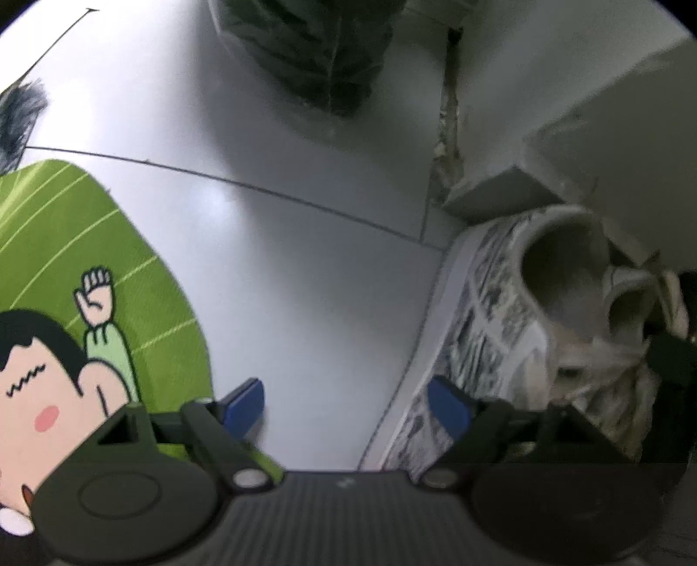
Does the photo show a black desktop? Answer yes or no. No
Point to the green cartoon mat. x=87, y=314
